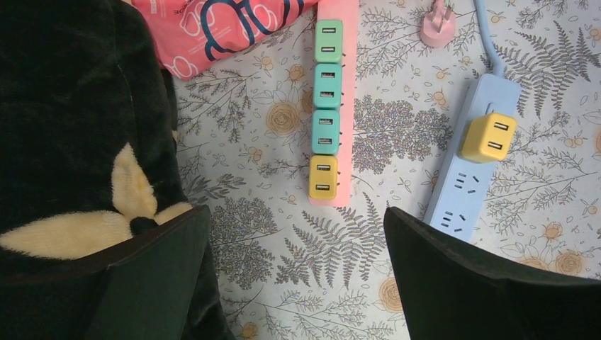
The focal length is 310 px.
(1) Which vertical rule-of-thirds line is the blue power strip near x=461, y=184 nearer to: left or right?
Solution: right
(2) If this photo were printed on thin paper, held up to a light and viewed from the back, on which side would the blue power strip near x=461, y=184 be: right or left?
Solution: left
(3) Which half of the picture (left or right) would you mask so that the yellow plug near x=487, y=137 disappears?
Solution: right
